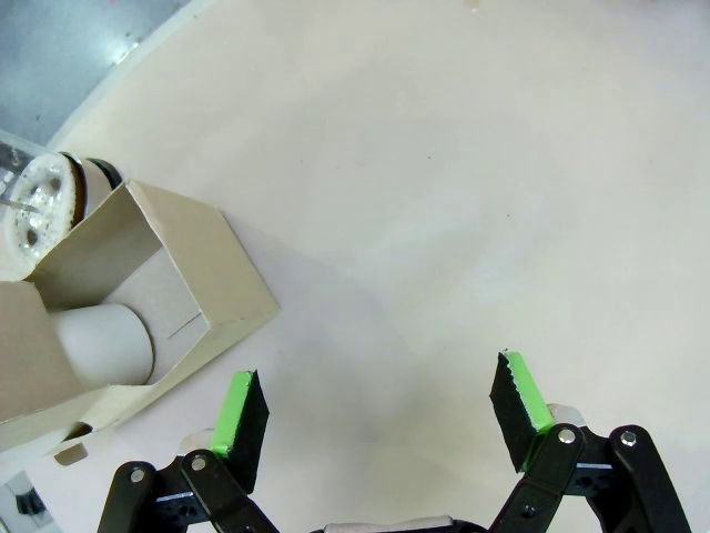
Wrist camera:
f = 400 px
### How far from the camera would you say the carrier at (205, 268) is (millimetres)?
~183 mm

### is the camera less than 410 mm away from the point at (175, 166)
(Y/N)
Y

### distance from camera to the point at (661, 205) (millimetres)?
~213 mm

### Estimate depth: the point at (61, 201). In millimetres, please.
~203 mm

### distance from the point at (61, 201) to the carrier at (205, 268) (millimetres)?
~122 mm

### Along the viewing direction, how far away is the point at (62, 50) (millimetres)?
~1410 mm

